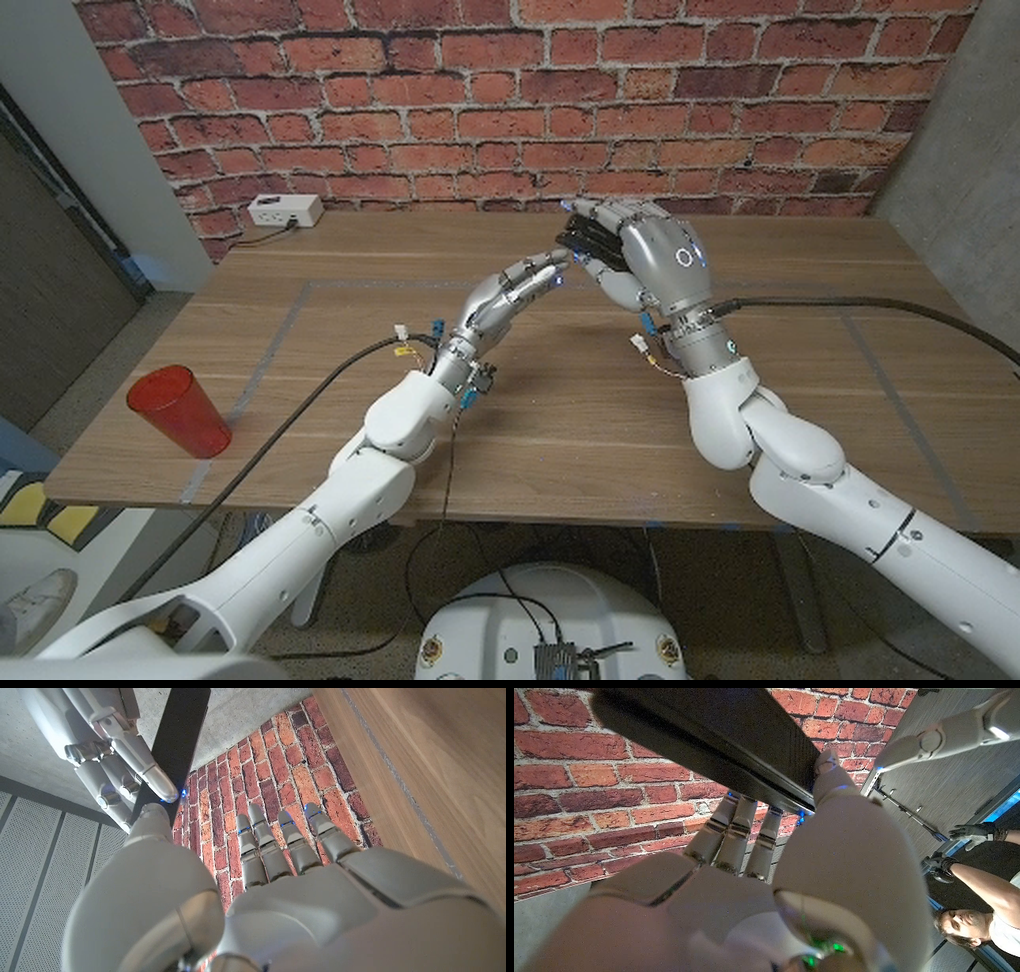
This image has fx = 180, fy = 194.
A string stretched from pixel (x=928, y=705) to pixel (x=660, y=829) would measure one hundred sixty-six centimetres.
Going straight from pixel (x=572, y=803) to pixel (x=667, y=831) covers twenty-five centimetres.
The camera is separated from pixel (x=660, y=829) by sixty-four centimetres.
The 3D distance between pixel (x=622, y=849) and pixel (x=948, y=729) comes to eighty-two centimetres.
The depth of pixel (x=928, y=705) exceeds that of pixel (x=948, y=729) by one hundred centimetres.
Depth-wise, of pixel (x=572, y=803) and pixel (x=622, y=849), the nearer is pixel (x=572, y=803).
